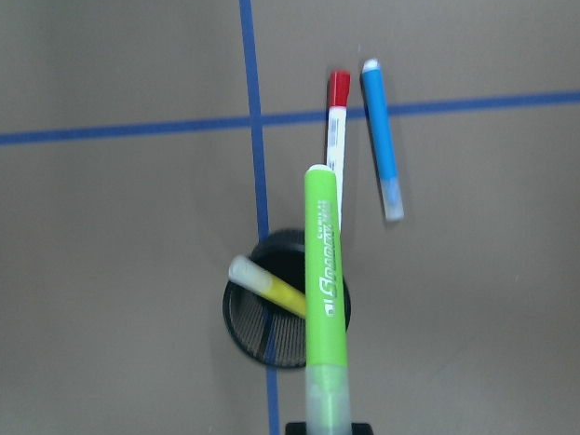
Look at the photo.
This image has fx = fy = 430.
Question: camera to the spot at pixel [386, 200] distance pls
(in centimetres) Return JSON.
Answer: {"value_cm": 37.6}

Question: distance camera the spot at pixel [504, 251]
(in centimetres) Return JSON.
Answer: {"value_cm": 38.5}

Question: How far is the spot at pixel [504, 251] away from the spot at pixel [450, 205] (centimetres)? Return JSON.
Answer: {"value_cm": 6.5}

Question: The spot at pixel [259, 22]: less than 50 cm from camera? Return JSON.
Answer: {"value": true}

Question: Range to the spot at pixel [421, 373] (centimetres)? Return JSON.
Answer: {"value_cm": 40.2}

Question: What's the distance to the spot at pixel [450, 205] from the camera position (centimetres)? Return JSON.
Answer: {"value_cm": 38.2}

Question: Along the viewing direction, how far away is the spot at pixel [40, 86] (centimetres)? Return JSON.
Answer: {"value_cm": 38.9}

